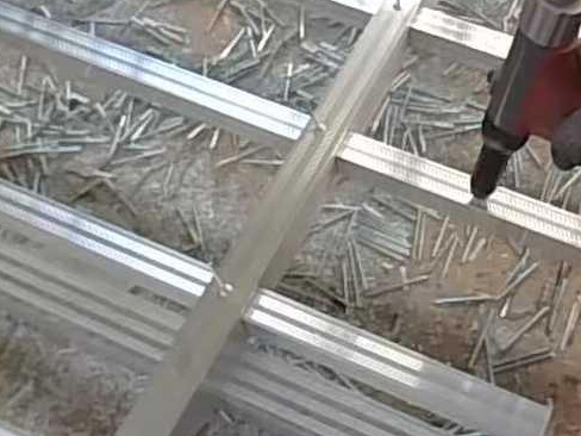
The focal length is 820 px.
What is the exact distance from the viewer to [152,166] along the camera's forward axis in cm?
70.6

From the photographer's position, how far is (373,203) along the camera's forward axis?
2.179ft

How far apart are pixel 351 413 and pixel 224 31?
399mm

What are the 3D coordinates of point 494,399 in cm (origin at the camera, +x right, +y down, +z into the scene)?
(12.7, 11.3, 50.1)

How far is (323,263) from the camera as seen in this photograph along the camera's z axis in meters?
0.645

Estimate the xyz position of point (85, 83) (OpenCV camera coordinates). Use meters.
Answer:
(-0.172, -0.117, 0.748)

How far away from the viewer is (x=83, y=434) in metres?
0.593

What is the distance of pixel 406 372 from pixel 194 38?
0.403 m

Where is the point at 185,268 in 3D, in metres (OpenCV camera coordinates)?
(-0.067, 0.033, 0.574)

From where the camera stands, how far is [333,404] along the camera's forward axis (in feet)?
1.777

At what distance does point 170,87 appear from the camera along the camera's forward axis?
655 millimetres

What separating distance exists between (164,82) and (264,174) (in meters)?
0.108

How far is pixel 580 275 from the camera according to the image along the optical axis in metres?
0.609

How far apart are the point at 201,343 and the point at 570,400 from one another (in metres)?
0.257

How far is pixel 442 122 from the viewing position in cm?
69.9

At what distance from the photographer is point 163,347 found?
22.41 inches
